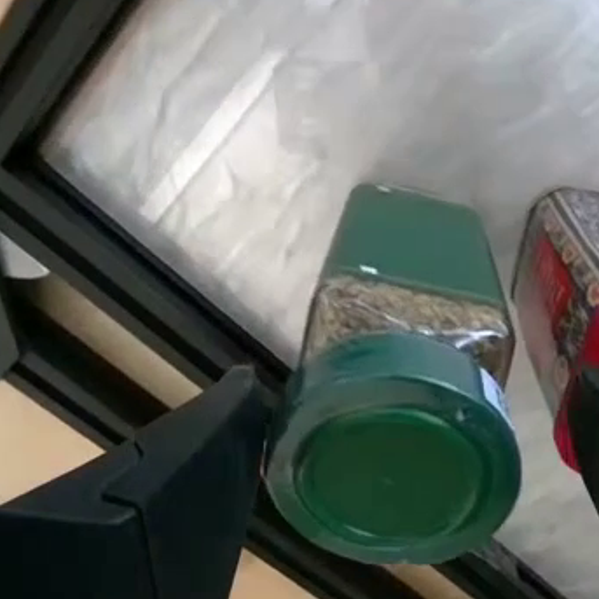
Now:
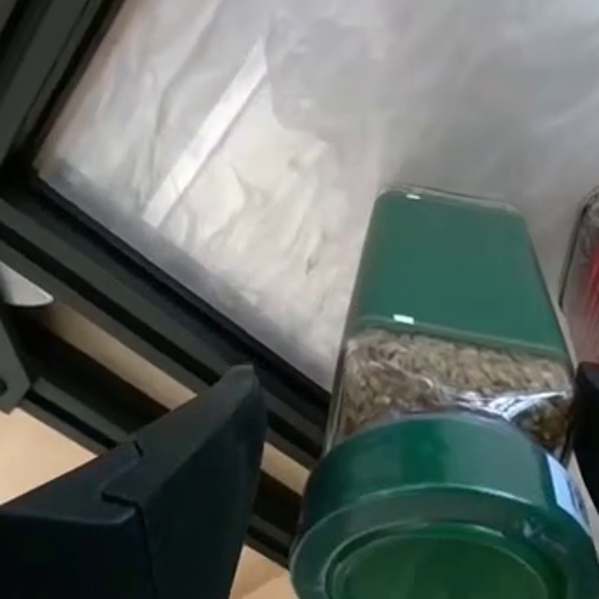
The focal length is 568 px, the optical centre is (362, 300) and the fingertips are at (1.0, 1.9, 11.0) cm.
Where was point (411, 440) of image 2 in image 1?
[374, 348]
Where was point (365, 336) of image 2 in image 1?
[336, 278]
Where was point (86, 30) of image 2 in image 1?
[102, 29]
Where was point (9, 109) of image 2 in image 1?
[26, 95]
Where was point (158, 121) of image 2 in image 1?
[159, 116]
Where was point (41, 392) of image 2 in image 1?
[28, 364]
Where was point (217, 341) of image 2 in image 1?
[201, 321]
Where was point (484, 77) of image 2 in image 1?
[448, 92]
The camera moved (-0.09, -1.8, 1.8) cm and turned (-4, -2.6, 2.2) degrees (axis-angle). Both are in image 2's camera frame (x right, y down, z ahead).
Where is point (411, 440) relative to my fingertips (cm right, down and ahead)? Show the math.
In image 1: (374, 348)
Lens distortion: small
With the camera's turn undone = (374, 348) rotated by (4, 2.6, -2.2) degrees = (401, 307)
Disparity in y = 307 - 440 = -133 px
Pixels from centre = 307 - 300 = 7 px
Depth = (focal length * move down - pixels from centre * move ahead) / disparity = (568 * (-1.8) - 7 * 1.8) / (-133) = (-1022.4 - 12.6) / (-133) = -1035 / (-133) = 7.8 cm
Right of the camera = (x - centre x) * depth / focal length = (411 - 362) * 7.8 / 568 = 0.7 cm
Down from the camera = (y - centre y) * depth / focal length = (440 - 300) * 7.8 / 568 = 1.9 cm
From the fingertips = (right, down, depth) - fingertips = (0.7, 1.9, 7.8) - (1.0, 1.9, 11.0) = (-0.3, 0.0, -3.2) cm
Would the fingertips close on that exact spot? maybe
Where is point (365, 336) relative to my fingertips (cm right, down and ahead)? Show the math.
In image 1: (336, 278)
Lens distortion: small
With the camera's turn undone = (336, 278) rotated by (4, 2.6, -2.2) degrees = (360, 239)
Disparity in y = 239 - 336 = -97 px
Pixels from centre = 239 - 300 = -61 px
Depth = (focal length * move down - pixels from centre * move ahead) / disparity = (568 * (-1.8) - (-61) * 1.8) / (-97) = (-1022.4 - (-109.8)) / (-97) = -912.6 / (-97) = 9.4 cm
Right of the camera = (x - centre x) * depth / focal length = (365 - 362) * 9.4 / 568 = 0.0 cm
Down from the camera = (y - centre y) * depth / focal length = (336 - 300) * 9.4 / 568 = 0.6 cm
From the fingertips = (right, down, depth) - fingertips = (0.0, 0.6, 9.4) - (1.0, 1.9, 11.0) = (-1.0, -1.3, -1.6) cm
Would the fingertips close on that exact spot? maybe
